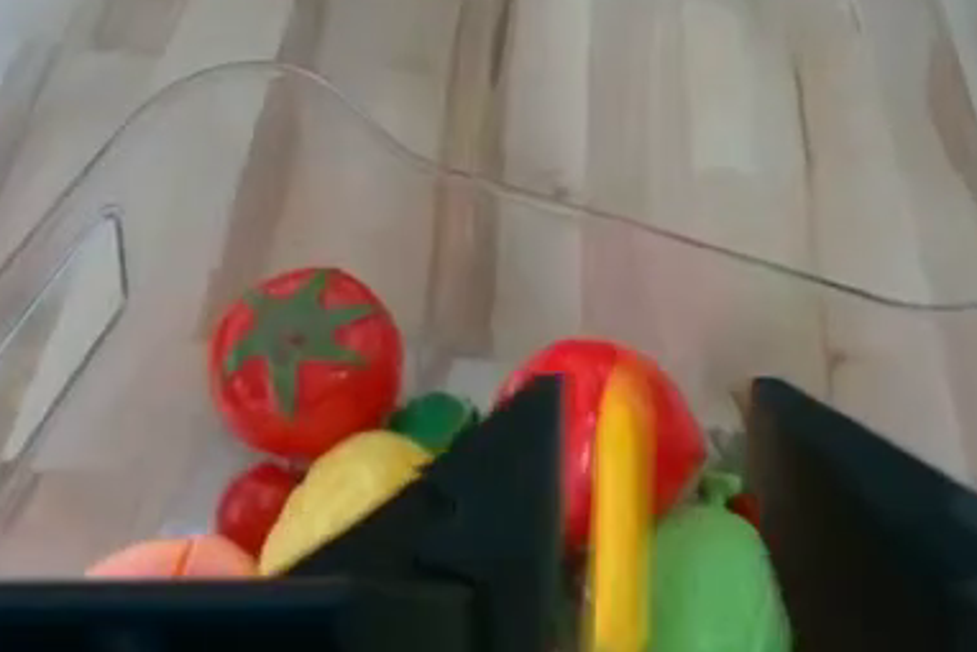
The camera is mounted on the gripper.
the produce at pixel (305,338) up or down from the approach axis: down
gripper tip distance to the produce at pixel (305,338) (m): 0.14
